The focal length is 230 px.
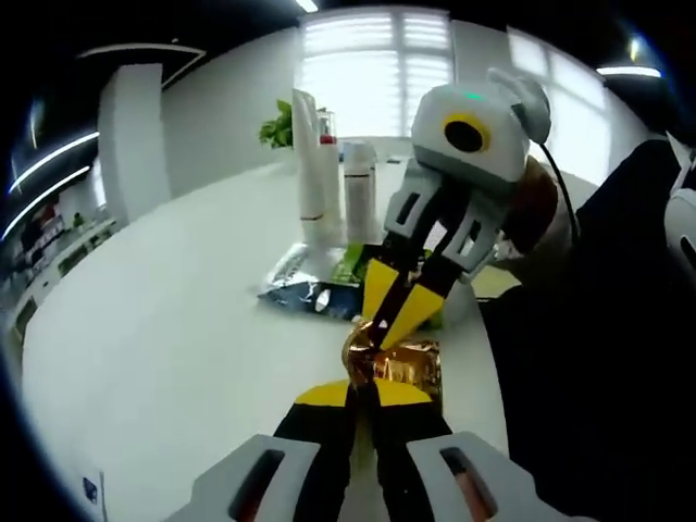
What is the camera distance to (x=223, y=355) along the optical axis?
13.7 cm

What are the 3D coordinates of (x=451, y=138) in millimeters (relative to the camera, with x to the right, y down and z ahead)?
(53, -77, 106)

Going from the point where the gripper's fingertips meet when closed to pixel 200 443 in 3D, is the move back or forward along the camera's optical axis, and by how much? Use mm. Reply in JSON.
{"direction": "back", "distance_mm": 44}

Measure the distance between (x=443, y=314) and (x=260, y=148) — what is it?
2.827 meters

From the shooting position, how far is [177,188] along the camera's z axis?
239.7 cm

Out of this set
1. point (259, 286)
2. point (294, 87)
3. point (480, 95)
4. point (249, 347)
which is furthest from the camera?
point (294, 87)

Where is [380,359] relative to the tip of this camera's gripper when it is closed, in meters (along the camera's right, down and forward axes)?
(0.015, 0.000, 0.007)

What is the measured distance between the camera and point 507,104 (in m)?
0.077

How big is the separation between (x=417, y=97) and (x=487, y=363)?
2.536 metres

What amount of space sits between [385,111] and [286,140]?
162.8 centimetres

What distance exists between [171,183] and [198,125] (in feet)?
2.977

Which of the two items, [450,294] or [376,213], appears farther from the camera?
[376,213]

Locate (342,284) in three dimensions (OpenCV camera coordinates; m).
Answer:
(-0.014, 0.008, 0.198)

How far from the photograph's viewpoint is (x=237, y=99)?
1881mm

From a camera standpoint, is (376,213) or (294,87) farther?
(294,87)

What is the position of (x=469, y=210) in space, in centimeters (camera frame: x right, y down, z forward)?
(7.3, -4.2, 13.5)

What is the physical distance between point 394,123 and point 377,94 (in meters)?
0.375

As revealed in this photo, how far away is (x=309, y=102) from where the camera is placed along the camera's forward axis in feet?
0.650

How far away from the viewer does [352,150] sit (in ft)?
0.728

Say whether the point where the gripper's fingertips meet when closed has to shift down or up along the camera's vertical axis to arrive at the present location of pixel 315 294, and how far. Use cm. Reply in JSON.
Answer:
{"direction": "up", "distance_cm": 3.4}

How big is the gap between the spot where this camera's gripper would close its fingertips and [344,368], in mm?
13

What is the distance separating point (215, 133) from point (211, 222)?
285.1cm

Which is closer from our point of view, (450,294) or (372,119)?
(450,294)

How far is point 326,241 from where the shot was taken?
272mm

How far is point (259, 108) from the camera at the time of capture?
6.412ft

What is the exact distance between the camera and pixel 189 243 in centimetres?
31.7

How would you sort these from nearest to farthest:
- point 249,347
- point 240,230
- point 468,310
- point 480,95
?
point 480,95
point 249,347
point 468,310
point 240,230
